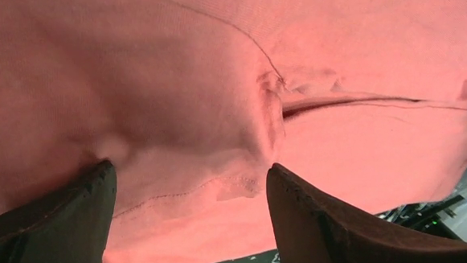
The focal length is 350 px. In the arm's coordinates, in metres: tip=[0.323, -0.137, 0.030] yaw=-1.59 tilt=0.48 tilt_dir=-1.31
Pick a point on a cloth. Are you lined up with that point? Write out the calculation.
Cloth: pixel (194, 54)
Going straight down, the gripper lands at: (183, 157)
Error right in the image ~ 0.008 m
Error up in the image ~ 0.047 m
Image right, in the arm's axes = (cos(yaw), sin(yaw)) = (cos(-1.59), sin(-1.59)) = (-0.019, -1.000)
Image up, in the arm's axes = (-sin(yaw), cos(yaw)) = (1.000, -0.019)
Move = error right * image right + error up * image up = 0.008 * (-0.019, -1.000) + 0.047 * (1.000, -0.019) = (0.047, -0.009) m
Goal = tip + move = (0.323, -0.137) + (0.047, -0.009) = (0.370, -0.146) m
Length of the move = sqrt(0.047**2 + (-0.009)**2) = 0.048 m
Lined up (within 0.02 m)? 0.048 >= 0.02, so no
